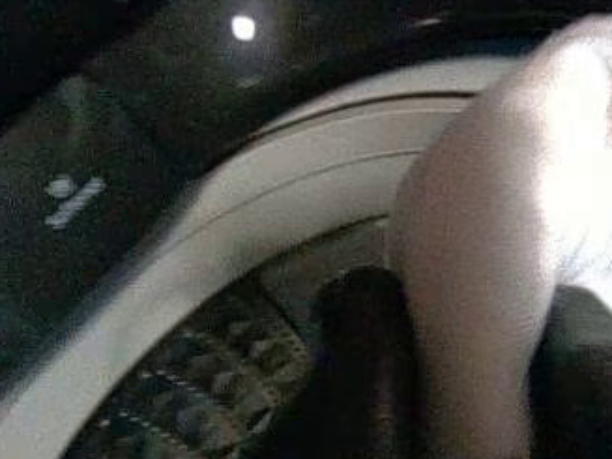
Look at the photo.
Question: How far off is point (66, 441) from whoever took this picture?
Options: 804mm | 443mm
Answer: 443mm

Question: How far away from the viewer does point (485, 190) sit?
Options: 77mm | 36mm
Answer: 77mm

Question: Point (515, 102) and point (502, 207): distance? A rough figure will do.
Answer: 13mm

